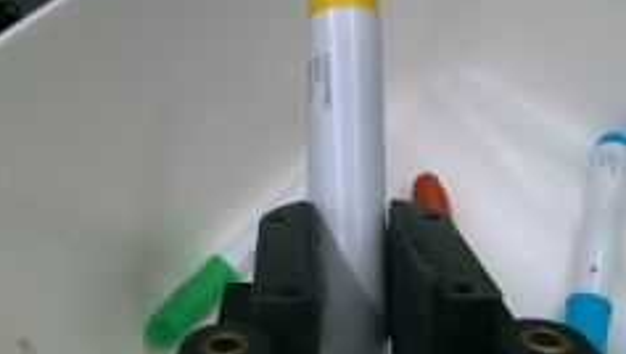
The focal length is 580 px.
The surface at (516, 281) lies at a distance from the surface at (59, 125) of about 196 millimeters.
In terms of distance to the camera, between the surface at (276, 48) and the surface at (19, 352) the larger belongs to the surface at (276, 48).
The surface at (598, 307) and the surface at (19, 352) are 206 millimeters apart.
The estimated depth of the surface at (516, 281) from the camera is 254 millimeters.
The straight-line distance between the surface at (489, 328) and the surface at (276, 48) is 178 millimeters.
